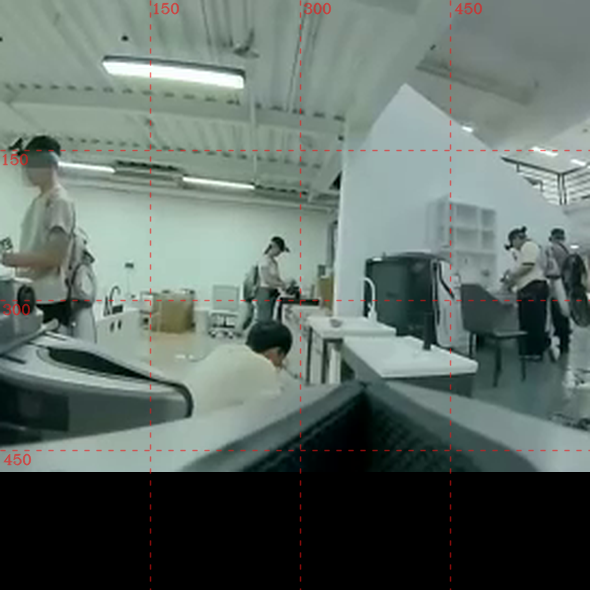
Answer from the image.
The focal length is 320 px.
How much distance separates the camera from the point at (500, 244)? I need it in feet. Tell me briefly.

12.0 ft from the camera.

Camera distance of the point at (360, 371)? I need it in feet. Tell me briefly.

Around 4.3 ft.

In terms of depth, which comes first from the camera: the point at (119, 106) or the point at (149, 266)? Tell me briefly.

Looks like the point at (119, 106).

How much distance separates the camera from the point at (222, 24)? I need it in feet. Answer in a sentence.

The point at (222, 24) sits about 6.9 ft away.

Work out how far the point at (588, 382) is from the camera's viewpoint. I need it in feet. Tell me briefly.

5.7 ft.

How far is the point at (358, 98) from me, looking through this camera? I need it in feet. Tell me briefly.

Roughly 8.8 ft from the viewpoint.

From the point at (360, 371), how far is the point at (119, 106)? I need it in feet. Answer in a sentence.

That's roughly 11.1 ft.

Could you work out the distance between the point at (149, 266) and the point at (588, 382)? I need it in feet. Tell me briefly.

Around 18.1 ft.

